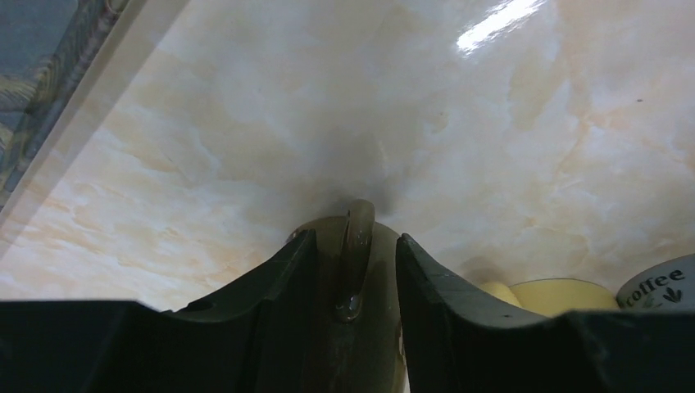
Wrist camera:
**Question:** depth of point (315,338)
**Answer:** approx. 12.5 cm

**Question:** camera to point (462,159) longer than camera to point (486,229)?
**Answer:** no

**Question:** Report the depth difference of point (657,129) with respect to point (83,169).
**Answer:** approx. -3.2 cm

